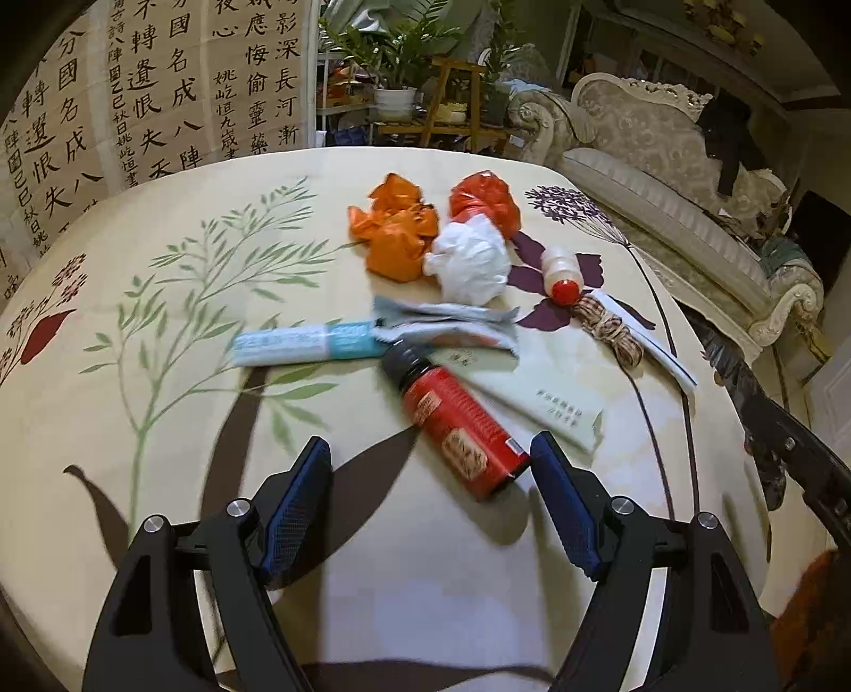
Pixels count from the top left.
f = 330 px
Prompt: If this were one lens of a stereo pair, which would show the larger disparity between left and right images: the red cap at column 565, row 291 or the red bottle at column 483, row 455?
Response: the red bottle

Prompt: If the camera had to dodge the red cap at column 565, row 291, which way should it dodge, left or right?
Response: left

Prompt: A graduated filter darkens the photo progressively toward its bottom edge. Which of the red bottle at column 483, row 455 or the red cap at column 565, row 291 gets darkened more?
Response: the red bottle

